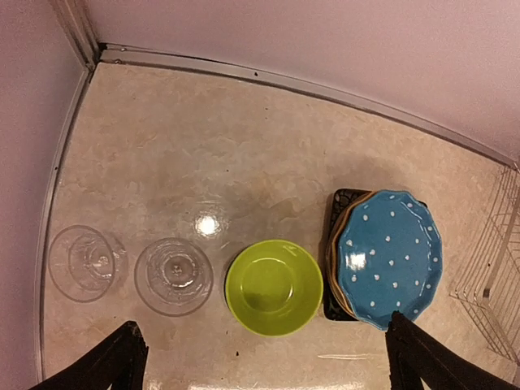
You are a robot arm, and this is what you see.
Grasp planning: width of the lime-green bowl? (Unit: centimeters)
To fit around the lime-green bowl, the fingers should spread 11.1 cm.
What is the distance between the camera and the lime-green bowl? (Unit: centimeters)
The camera is separated from the lime-green bowl by 35.3 cm.
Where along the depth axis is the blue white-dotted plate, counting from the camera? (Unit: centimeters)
The blue white-dotted plate lies at roughly 37.6 cm from the camera.
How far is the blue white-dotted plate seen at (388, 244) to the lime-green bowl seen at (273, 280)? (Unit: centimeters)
As the crow flies, the blue white-dotted plate seen at (388, 244) to the lime-green bowl seen at (273, 280) is 17.1 cm.
